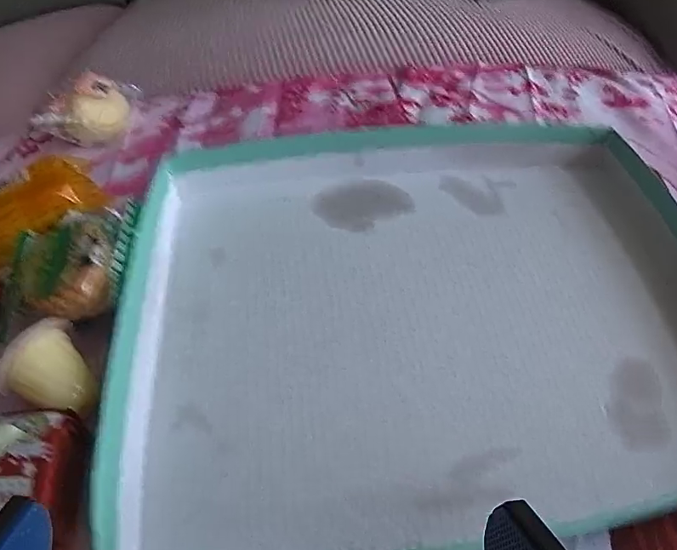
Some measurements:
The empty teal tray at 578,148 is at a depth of 32.0 centimeters.
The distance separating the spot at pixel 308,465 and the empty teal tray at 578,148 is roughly 26.8 centimeters.
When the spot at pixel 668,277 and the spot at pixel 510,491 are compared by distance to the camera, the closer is the spot at pixel 510,491.
